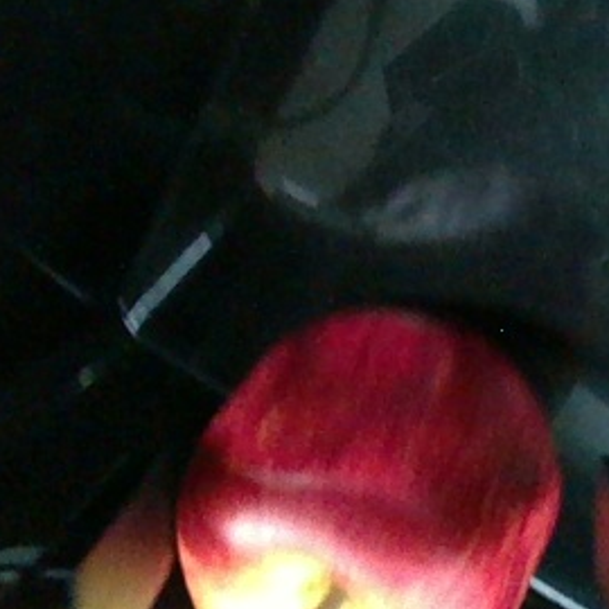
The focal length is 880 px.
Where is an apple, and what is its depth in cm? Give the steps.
Position in the image: (371, 497)
Opposite edges: (200, 444), (529, 581)
Size in pixels = √((529 − 200)² + (581 − 444)²) = 356 px
Physical size ≈ 6.0 cm
Distance = focal length × physical size ÷ size in pixels = 880 × 6.0 ÷ 356 = 14.8 cm
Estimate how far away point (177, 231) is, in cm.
20.2
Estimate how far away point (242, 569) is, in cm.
14.0
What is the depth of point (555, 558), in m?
0.218
